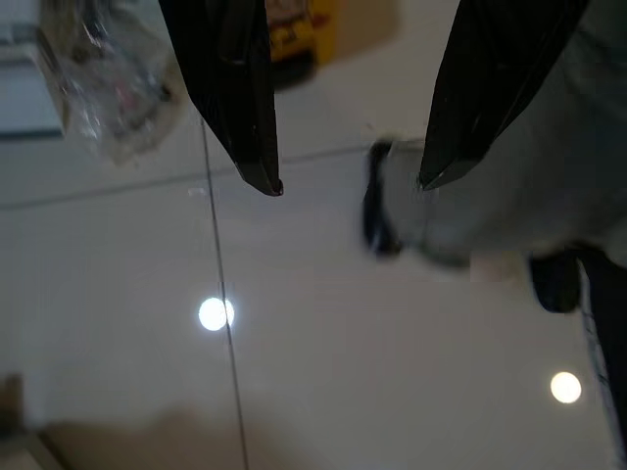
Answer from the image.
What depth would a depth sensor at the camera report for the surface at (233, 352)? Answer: 606 millimetres
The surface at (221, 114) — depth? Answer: 74 millimetres
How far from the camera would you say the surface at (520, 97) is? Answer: 74 millimetres
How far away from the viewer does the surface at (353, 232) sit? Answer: 615 millimetres
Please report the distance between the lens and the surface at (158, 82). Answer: 632 millimetres
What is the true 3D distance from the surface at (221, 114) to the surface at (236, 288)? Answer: 564 millimetres
